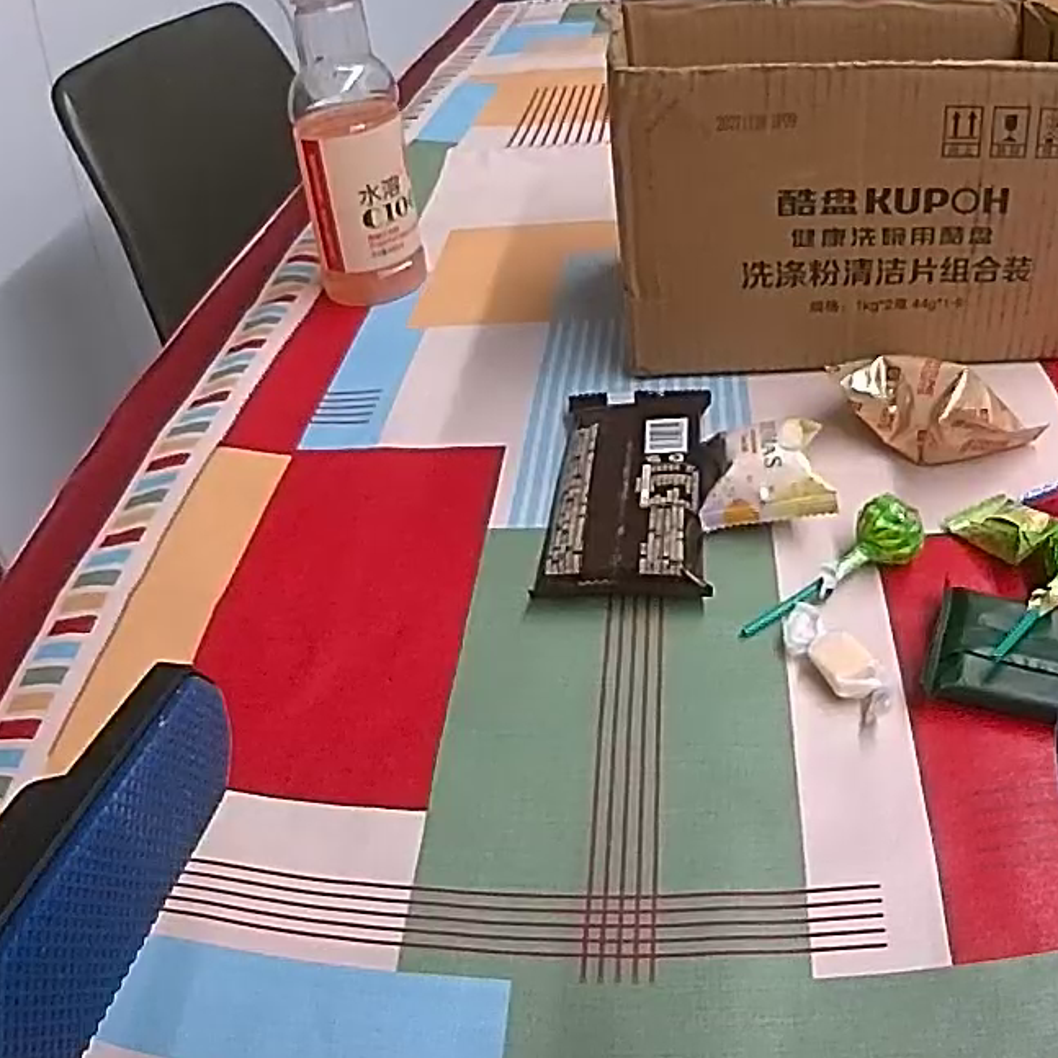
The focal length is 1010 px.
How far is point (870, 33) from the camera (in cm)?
51.8
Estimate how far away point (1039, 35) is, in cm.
49.6
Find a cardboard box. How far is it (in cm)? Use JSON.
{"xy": [849, 172], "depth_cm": 41.5}
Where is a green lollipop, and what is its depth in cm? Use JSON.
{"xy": [885, 527], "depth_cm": 35.0}
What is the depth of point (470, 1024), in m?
0.222
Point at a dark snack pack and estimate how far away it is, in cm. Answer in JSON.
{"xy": [622, 533], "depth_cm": 36.5}
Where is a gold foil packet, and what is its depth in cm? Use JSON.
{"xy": [931, 407], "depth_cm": 39.9}
